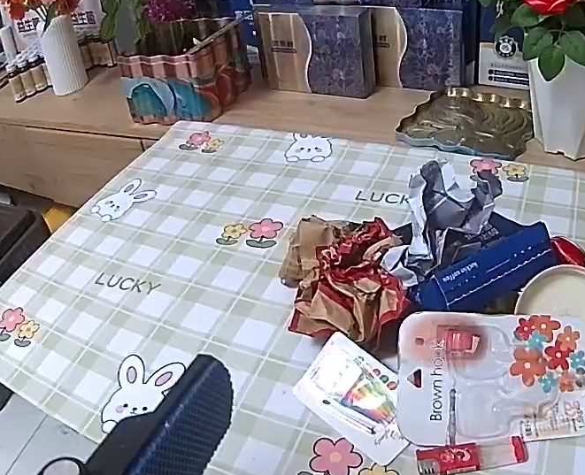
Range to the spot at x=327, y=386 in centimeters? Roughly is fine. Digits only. 45
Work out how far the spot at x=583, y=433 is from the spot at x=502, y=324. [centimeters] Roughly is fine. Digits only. 12
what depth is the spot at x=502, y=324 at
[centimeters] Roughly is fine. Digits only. 42
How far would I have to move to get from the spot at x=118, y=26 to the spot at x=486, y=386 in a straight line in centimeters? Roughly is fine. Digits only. 120
